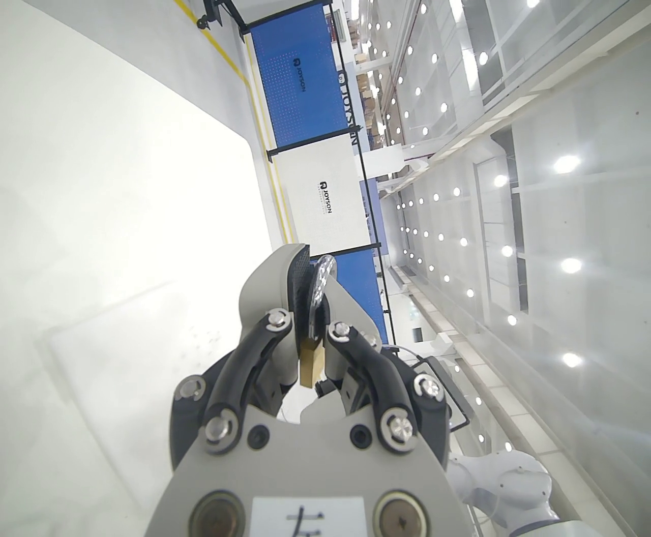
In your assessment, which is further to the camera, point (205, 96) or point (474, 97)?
point (474, 97)

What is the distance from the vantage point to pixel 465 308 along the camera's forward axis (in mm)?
9146

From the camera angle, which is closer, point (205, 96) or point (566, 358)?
point (205, 96)

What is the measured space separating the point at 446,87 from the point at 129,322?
10376 millimetres

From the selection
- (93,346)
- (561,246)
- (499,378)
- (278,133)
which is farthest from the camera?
(499,378)

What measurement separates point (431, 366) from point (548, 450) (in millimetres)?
9290

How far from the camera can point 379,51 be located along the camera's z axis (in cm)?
841.4

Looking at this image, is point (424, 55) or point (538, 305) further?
point (424, 55)

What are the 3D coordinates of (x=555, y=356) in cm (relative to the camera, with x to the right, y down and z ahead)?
(641.8, 237.5, 609.7)

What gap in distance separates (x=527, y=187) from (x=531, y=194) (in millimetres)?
215

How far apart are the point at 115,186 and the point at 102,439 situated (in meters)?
0.248

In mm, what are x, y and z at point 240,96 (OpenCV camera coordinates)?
(-761, -1718, 2368)

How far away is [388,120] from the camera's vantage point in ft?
31.026

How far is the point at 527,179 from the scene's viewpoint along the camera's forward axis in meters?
6.276

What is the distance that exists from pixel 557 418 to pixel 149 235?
384.83 inches

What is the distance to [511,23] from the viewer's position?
16.958 ft

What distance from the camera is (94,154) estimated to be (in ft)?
0.757

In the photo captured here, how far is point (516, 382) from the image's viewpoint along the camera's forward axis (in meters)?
7.232

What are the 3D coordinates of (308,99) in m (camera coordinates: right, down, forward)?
(-0.088, -1.914, 2.697)

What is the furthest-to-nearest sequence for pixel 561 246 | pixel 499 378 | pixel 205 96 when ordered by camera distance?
pixel 499 378 → pixel 561 246 → pixel 205 96

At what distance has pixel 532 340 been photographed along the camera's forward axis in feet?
22.107

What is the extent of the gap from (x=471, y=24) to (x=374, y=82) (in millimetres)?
3576

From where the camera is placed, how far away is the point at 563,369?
5.871 meters
